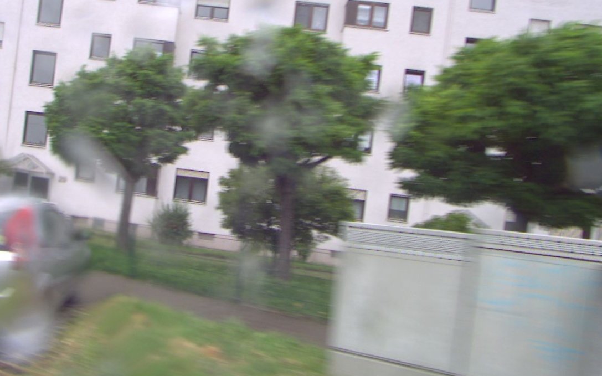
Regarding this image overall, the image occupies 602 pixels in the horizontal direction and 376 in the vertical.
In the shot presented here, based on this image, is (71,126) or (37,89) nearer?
(71,126)

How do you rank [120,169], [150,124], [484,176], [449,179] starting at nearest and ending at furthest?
[484,176] < [449,179] < [150,124] < [120,169]

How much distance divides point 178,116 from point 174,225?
34.4 feet

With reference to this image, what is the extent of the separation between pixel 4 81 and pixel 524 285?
83.9 ft

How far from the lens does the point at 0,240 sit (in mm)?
4915

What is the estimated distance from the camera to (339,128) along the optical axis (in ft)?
31.7

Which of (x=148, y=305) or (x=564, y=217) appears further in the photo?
(x=564, y=217)

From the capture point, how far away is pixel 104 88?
11.9 m

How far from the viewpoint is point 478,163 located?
9371 millimetres

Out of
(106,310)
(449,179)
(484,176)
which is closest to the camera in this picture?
(106,310)

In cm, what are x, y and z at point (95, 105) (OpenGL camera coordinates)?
(-454, 177, -1168)

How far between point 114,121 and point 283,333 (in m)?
6.90

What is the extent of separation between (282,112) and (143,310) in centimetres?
429

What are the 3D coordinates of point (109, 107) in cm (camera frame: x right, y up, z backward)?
(-419, 171, -1161)

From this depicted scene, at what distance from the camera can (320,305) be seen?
978 cm

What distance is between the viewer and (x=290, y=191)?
11.1 meters

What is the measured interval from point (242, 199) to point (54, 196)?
14539 mm

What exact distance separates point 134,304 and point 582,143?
675 centimetres

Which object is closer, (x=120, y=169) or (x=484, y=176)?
(x=484, y=176)

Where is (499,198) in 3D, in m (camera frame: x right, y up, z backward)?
(3.07, -0.18, -9.28)

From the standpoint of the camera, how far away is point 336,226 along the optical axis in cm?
1363

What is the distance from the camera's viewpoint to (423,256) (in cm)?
505

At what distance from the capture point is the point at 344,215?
45.5ft
